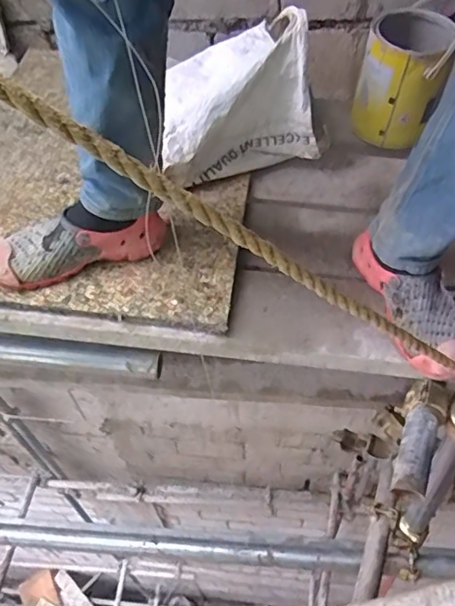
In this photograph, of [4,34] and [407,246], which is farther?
[4,34]

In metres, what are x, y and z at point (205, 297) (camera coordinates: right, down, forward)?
(-0.033, -0.008, 0.816)

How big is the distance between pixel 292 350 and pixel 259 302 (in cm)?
9.5

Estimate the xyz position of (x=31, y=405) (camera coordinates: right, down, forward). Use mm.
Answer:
(-987, 518, 2697)

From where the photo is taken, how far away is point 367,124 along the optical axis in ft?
3.42

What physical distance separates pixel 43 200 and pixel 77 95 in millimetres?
336

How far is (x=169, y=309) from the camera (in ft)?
2.62

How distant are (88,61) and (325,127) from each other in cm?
58.4

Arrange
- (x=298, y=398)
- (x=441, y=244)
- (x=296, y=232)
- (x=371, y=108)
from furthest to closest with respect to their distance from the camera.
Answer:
(x=298, y=398)
(x=371, y=108)
(x=296, y=232)
(x=441, y=244)

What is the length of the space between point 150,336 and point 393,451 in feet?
1.91

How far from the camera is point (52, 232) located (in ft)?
2.63

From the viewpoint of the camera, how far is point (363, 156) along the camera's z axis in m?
1.04

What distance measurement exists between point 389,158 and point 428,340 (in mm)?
446

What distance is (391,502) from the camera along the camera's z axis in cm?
114.0

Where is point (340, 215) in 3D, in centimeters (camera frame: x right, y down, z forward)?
(20.5, -16.0, 96.1)

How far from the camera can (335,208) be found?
971mm

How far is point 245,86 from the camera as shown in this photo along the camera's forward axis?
0.88 m

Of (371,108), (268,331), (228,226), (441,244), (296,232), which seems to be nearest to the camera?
(228,226)

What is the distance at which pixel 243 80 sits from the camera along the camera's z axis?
0.88 m

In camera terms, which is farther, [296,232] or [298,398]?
[298,398]

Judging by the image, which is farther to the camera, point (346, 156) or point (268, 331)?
point (346, 156)

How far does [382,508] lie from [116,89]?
982 mm

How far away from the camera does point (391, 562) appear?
1.14 metres
